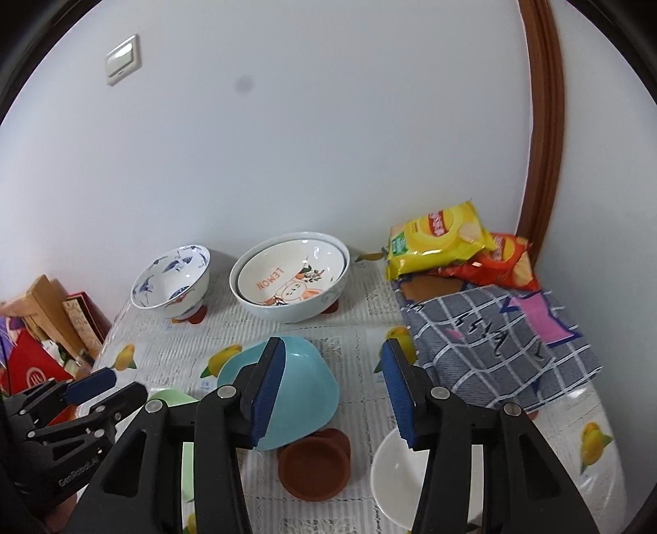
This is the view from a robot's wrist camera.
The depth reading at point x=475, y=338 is 28.3 centimetres.
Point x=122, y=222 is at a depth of 42.1 centimetres.
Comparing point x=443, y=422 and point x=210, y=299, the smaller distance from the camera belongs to point x=443, y=422.
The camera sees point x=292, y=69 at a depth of 29.7 centimetres.
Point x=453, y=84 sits 30.8 centimetres from the camera.
